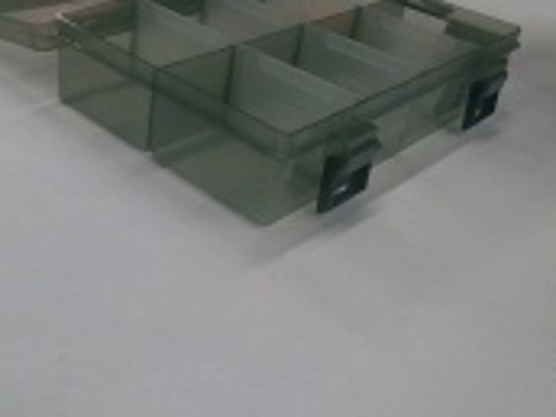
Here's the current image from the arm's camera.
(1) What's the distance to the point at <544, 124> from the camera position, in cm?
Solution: 38.8
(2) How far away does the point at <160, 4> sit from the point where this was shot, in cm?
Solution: 34.1
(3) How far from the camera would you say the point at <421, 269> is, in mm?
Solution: 264
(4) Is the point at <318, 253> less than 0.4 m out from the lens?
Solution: Yes
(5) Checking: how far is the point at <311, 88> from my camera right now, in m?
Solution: 0.284
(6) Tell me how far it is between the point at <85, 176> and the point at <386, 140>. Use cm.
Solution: 12.7
